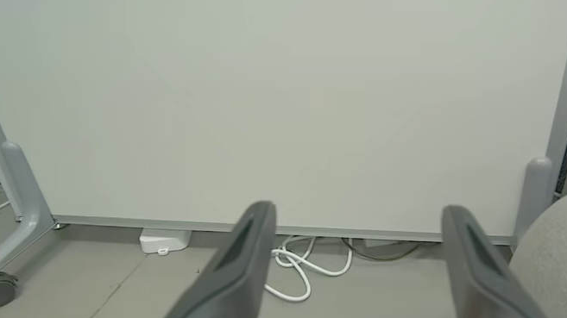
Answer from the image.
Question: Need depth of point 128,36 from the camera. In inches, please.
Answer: The depth of point 128,36 is 28.7 inches.

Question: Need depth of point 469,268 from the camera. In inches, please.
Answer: The depth of point 469,268 is 3.0 inches.

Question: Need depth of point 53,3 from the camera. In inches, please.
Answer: The depth of point 53,3 is 29.0 inches.

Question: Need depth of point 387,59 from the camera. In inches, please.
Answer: The depth of point 387,59 is 24.8 inches.

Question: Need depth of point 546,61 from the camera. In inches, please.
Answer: The depth of point 546,61 is 22.2 inches.

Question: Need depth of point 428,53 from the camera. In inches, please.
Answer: The depth of point 428,53 is 24.0 inches.

